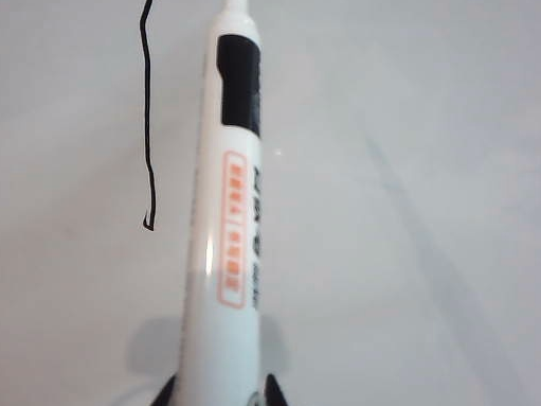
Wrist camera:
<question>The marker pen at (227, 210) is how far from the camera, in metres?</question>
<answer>0.102</answer>
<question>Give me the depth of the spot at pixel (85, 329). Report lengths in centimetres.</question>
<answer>33.5</answer>
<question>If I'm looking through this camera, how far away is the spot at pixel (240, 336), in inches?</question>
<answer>3.6</answer>
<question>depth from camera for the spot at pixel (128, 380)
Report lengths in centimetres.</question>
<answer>32.9</answer>
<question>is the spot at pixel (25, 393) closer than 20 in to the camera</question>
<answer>Yes.</answer>
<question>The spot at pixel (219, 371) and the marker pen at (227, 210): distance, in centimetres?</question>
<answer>3.2</answer>
